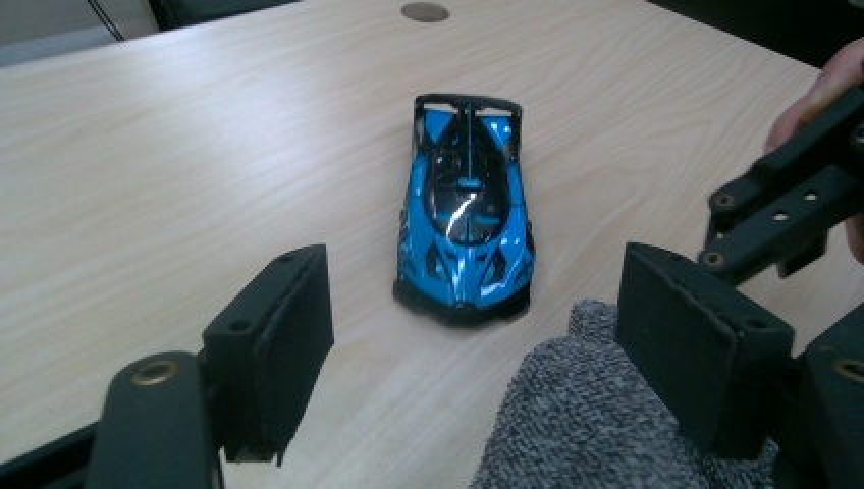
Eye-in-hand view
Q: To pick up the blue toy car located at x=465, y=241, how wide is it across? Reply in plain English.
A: A grasp on the blue toy car located at x=465, y=241 requires a jaw opening of about 63 millimeters.
